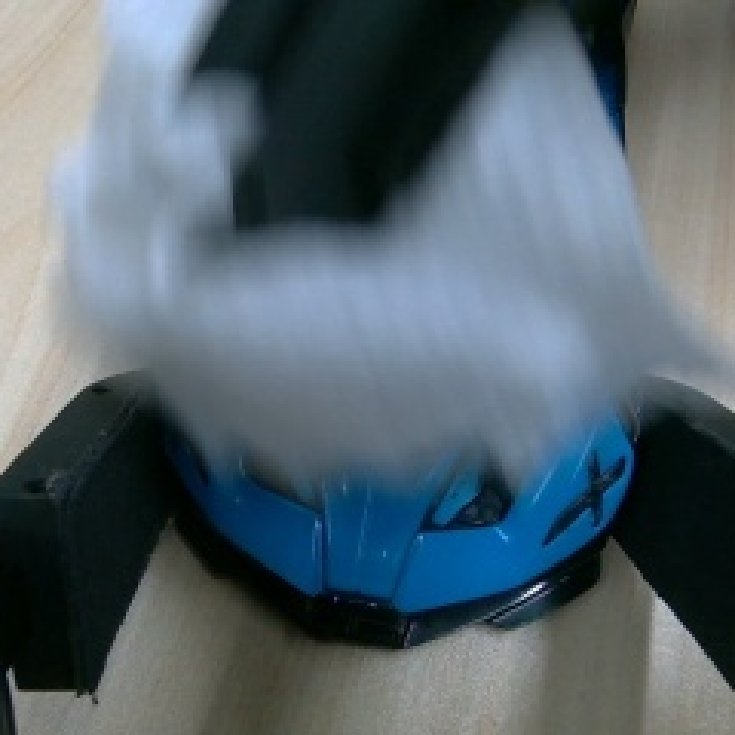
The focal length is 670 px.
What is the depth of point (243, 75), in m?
0.068
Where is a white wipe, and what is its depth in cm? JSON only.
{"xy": [445, 329], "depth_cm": 5.7}
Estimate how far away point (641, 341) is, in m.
0.060
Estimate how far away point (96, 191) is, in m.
0.067
